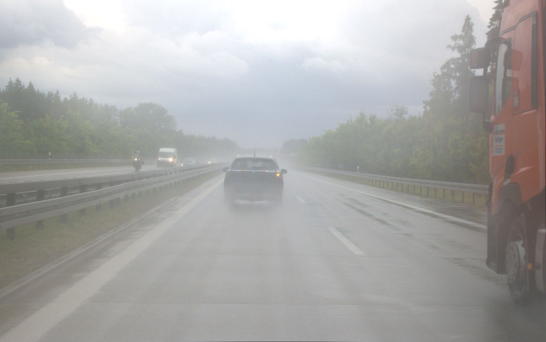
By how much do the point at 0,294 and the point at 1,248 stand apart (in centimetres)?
258

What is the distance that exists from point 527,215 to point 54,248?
25.4ft

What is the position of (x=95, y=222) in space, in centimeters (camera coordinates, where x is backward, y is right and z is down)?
(-1990, -360, 111)

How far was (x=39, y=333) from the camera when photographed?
839 centimetres

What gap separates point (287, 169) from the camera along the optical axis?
87.8 ft

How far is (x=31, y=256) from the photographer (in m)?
13.8

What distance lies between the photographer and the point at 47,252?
1437 centimetres

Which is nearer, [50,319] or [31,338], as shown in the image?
[31,338]

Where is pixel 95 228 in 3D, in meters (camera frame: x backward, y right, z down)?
(-18.85, -3.41, 1.18)

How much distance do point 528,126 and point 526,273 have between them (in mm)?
1461

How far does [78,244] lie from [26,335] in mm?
7295

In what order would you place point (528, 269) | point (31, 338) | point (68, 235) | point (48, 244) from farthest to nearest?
point (68, 235) → point (48, 244) → point (528, 269) → point (31, 338)

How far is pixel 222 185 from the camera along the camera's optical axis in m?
26.7

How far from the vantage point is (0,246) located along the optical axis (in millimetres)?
13928

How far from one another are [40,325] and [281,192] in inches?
724

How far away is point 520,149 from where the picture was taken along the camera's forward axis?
9.91 metres

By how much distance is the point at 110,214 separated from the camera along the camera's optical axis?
2194 cm

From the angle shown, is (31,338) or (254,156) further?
(254,156)

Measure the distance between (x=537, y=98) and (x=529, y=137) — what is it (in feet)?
1.46

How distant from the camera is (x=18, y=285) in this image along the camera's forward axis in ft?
37.2

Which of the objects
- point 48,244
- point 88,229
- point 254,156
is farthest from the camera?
point 254,156

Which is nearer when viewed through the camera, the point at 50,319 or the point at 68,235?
the point at 50,319

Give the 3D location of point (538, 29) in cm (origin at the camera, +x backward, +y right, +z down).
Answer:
(-960, 263, -135)
